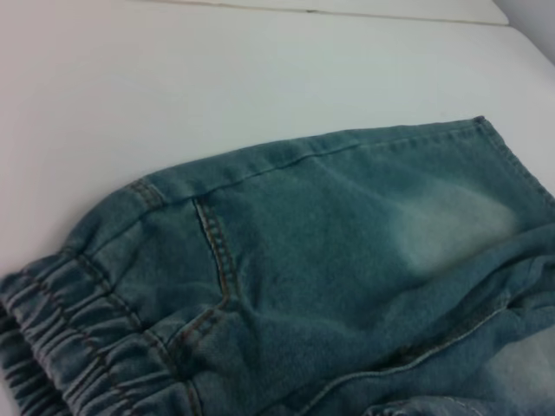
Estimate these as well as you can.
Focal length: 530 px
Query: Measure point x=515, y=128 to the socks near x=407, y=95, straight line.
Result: I'd need a view that shows the socks, and this one doesn't.
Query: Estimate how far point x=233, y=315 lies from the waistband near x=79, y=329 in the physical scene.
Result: That's roughly 6.8 cm.
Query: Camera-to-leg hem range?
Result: Maybe 54.7 cm.
